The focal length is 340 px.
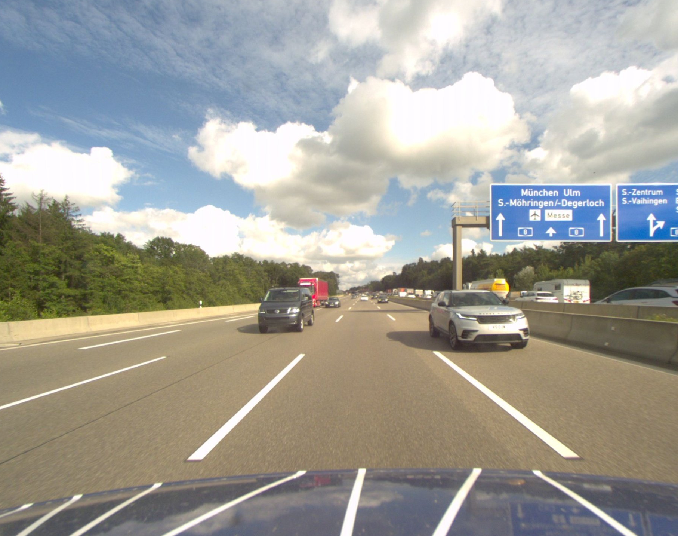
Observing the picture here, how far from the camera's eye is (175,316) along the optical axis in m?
24.3

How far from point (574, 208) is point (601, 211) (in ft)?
6.58

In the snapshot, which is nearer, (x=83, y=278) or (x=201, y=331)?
(x=201, y=331)

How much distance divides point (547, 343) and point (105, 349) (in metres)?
14.8

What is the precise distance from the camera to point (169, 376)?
7630mm

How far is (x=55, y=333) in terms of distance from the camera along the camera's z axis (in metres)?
15.4

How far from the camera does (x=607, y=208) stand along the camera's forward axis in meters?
24.2

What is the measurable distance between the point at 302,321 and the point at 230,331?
4.44m

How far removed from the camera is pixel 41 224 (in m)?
51.6

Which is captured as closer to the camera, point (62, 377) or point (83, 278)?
point (62, 377)

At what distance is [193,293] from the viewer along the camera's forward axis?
75.0m

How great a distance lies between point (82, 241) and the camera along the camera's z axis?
168ft

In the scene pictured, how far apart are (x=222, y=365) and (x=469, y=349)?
22.2ft

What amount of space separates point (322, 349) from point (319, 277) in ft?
123

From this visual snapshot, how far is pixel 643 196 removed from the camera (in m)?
24.1

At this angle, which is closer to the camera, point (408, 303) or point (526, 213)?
point (526, 213)

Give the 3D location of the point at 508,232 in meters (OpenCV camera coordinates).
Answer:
(12.70, -2.52, 24.60)

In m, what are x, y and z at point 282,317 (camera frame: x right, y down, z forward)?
(-2.27, 2.11, 14.27)

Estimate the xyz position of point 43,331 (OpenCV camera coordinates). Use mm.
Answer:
(-12174, 2734, 14965)

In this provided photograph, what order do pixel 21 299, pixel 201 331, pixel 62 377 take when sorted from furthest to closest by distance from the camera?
1. pixel 21 299
2. pixel 201 331
3. pixel 62 377

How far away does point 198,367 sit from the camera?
8.45 metres

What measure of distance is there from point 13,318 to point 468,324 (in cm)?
4405

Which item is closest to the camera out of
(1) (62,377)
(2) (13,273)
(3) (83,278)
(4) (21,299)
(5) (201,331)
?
(1) (62,377)
